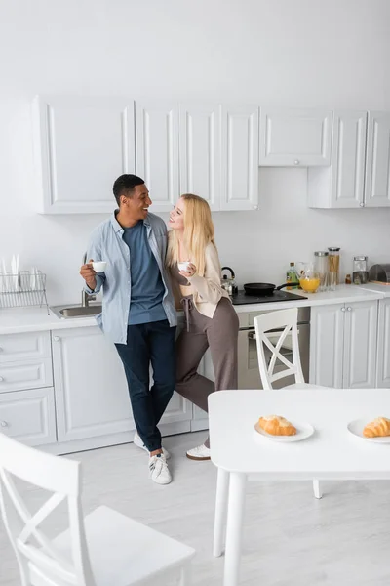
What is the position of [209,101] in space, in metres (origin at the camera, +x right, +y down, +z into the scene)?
(0.09, -1.25, 4.06)

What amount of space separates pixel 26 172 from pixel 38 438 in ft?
5.06

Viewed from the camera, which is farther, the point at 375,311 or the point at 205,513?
the point at 375,311

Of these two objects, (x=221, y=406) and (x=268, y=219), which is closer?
(x=221, y=406)

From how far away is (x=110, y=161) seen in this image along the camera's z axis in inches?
139

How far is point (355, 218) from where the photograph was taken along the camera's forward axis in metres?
4.77

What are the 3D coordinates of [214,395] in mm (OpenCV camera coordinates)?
(73, 392, 2391)

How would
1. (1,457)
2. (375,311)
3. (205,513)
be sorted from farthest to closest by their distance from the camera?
(375,311) > (205,513) > (1,457)

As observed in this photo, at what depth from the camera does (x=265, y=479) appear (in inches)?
73.0

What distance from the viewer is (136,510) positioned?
117 inches

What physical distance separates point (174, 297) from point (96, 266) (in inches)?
25.3

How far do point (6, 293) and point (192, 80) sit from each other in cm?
180

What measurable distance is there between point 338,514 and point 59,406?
5.17ft

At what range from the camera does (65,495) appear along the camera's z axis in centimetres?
151

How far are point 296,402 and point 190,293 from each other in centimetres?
126

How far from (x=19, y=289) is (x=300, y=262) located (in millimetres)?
2027

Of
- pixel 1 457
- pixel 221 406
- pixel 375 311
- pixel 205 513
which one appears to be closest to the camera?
pixel 1 457

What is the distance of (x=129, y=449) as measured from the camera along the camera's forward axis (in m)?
3.65

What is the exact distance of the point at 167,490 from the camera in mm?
3170

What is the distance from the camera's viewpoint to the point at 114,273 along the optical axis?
3275 mm

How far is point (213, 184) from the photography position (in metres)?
3.81

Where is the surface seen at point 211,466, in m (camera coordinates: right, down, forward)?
(0.09, 0.95, 3.43)

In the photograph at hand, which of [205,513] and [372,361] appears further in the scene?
[372,361]
